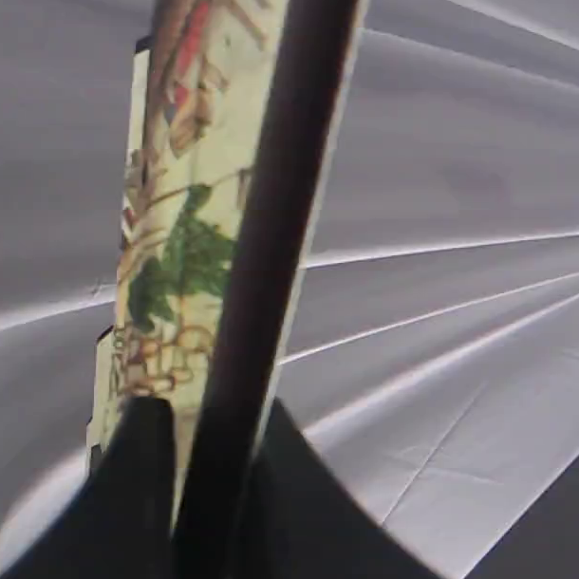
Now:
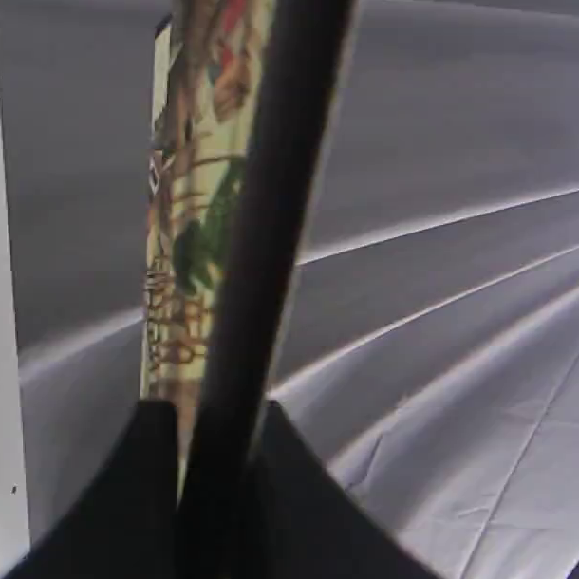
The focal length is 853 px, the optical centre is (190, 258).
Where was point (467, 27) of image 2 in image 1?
[420, 62]
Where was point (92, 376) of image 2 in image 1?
out of view
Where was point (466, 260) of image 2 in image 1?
[382, 298]
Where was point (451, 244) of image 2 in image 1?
[370, 279]
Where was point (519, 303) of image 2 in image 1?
[426, 346]
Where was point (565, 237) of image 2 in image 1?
[479, 287]
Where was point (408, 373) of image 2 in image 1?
[307, 405]
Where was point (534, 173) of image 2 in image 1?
[461, 219]
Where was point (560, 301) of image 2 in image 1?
[465, 349]
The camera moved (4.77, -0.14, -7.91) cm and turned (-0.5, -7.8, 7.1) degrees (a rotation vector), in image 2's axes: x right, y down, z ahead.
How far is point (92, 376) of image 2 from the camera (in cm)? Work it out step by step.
In image 1: out of view, so can't triangulate
Estimated depth: about 164.6 cm
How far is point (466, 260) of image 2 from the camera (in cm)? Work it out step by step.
In image 1: (382, 298)
Lens distortion: small
With the camera's turn undone = (382, 298) rotated by (0.5, 7.8, -7.1) degrees = (512, 260)
Disparity in x = 512 - 466 = 46 px
Pixels from centre = 512 - 190 = 322 px
Depth = (focal length * move right - pixels from centre * move ahead) / disparity = (853 * 4.77 - 322 * (-7.91)) / 46 = (4068.81 - (-2547.02)) / 46 = 6615.83 / 46 = 143.8 cm
